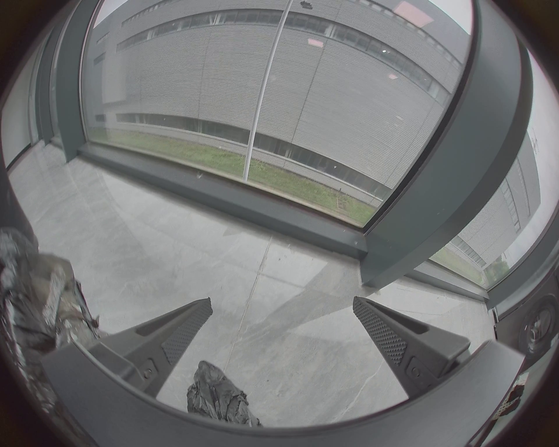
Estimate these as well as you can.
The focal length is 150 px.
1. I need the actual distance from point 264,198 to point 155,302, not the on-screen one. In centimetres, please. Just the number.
34.6
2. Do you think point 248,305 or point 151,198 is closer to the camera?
point 248,305
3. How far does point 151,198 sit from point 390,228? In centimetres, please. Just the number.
64.6
